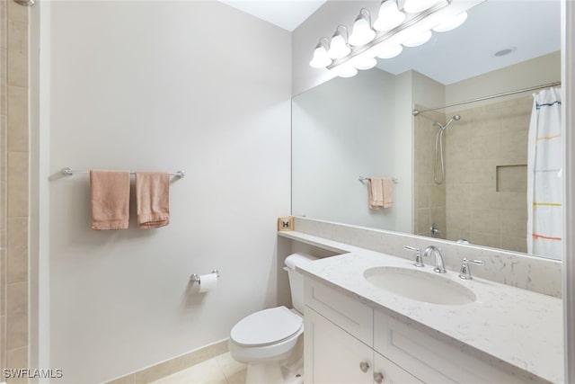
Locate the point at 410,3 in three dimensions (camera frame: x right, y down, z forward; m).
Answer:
(0.59, -0.91, 1.12)

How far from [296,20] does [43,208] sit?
2.12 meters

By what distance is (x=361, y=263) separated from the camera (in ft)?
3.76

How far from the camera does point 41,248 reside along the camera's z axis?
1.16m

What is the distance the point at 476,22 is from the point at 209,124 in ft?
5.11

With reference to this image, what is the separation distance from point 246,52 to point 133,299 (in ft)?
6.23

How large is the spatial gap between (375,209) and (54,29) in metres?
2.07

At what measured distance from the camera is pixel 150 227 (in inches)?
55.4

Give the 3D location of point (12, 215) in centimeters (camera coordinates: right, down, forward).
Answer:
(-131, 11, 111)

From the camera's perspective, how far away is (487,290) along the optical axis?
845mm

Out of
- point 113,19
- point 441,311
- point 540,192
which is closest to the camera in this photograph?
point 441,311

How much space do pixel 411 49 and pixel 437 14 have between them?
0.66ft

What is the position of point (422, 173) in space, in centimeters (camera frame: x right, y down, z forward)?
(75, -10, 129)

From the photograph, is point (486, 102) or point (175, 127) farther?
point (175, 127)

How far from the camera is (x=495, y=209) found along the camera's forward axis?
1001mm

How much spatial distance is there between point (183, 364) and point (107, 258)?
34.1 inches

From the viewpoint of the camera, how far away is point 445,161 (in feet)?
3.85

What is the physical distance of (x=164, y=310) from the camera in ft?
4.92

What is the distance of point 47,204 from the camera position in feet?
3.90

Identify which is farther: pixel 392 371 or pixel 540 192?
pixel 540 192

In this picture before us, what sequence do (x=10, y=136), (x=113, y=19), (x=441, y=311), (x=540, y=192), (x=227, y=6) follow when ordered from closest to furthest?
(x=441, y=311)
(x=540, y=192)
(x=10, y=136)
(x=113, y=19)
(x=227, y=6)

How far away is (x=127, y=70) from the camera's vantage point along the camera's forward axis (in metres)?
1.39

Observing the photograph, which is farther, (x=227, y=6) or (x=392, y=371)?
(x=227, y=6)
